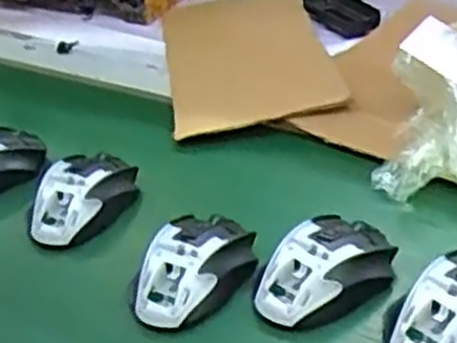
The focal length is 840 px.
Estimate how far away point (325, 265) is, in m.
0.593
